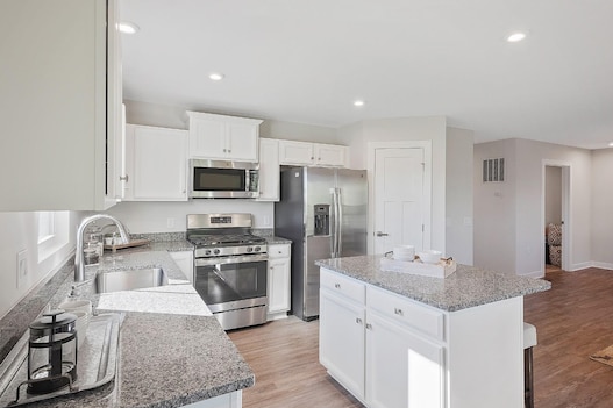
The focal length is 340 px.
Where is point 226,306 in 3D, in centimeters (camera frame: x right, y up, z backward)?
(-82, -106, -356)

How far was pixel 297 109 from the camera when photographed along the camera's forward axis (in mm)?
3968

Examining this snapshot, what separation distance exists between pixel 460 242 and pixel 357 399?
3103 millimetres

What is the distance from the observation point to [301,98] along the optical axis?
3.51 metres

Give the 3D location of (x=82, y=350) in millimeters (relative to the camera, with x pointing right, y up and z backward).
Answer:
(-720, -471, -1123)

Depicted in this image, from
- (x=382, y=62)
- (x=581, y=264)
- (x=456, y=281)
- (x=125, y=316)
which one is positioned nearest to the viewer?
(x=125, y=316)

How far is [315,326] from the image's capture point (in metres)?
3.74

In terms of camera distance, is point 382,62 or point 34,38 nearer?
point 34,38

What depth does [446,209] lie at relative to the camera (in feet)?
15.0

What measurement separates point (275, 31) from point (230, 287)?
2497 mm

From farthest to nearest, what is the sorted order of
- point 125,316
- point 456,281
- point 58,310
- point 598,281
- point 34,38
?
point 598,281 > point 456,281 > point 125,316 > point 58,310 > point 34,38

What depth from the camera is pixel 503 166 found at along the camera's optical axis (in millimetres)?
5716

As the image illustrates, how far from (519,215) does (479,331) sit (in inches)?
183

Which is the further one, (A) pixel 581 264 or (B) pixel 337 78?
(A) pixel 581 264

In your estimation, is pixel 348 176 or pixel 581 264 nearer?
pixel 348 176

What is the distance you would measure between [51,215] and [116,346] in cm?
137

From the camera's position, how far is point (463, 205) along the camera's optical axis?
475cm

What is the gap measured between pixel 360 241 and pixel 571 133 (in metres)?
3.83

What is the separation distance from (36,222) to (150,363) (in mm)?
1062

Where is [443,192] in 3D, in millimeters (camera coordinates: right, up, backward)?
(1689, 143, -4133)

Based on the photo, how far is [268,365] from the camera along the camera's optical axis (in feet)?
9.46

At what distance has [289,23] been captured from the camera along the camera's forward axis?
6.70 ft

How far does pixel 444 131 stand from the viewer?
415 cm
